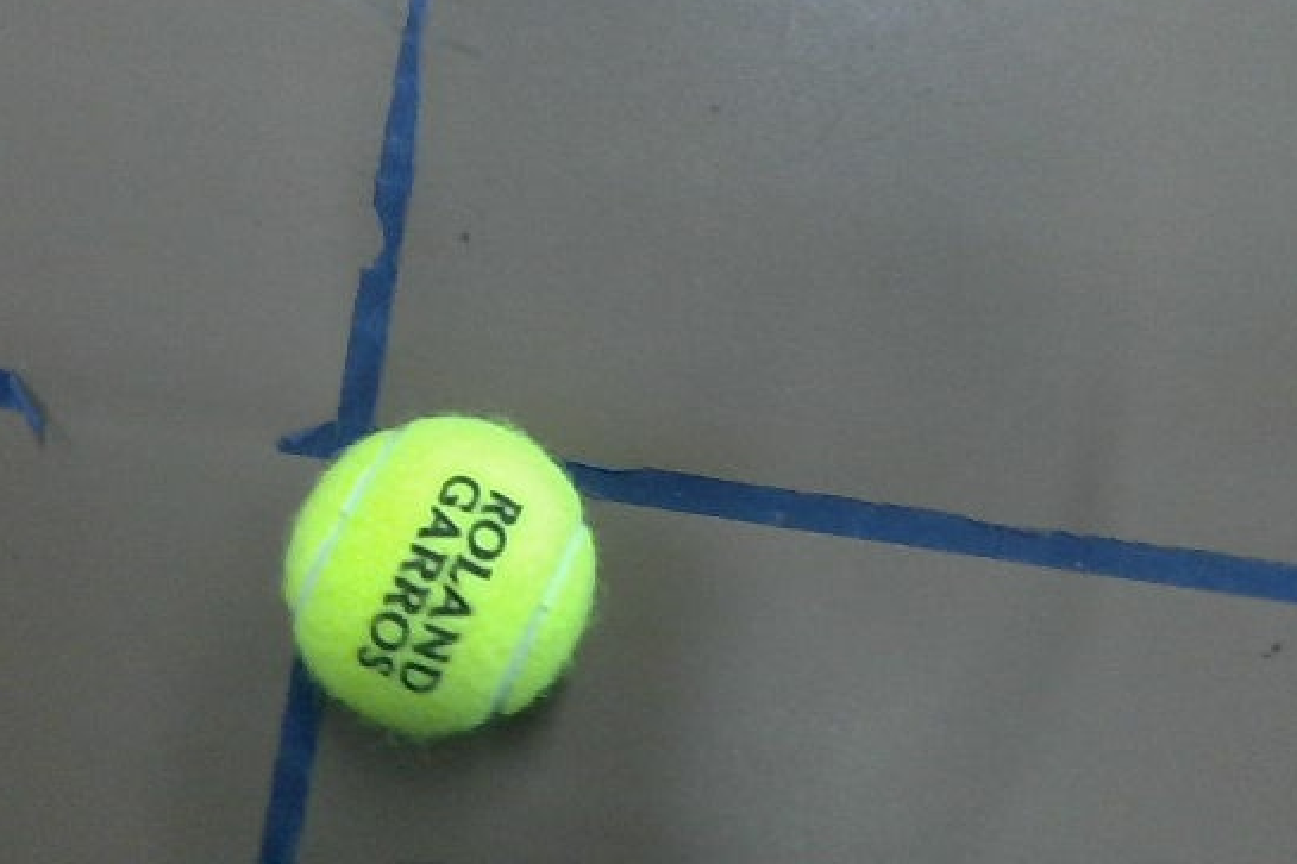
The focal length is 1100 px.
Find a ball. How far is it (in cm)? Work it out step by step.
Position in the image: (439, 565)
Edge pixels: (294, 621), (589, 529)
Size in pixels = sqrt((589 - 294)**2 + (621 - 529)**2) = 309 px
Real size ~ 6.5 cm
Distance = focal length * real size / size in pixels = 1100 * 6.5 / 309 = 23.1 cm
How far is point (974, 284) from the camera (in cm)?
29.2
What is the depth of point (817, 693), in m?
0.285
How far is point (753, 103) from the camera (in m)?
0.296
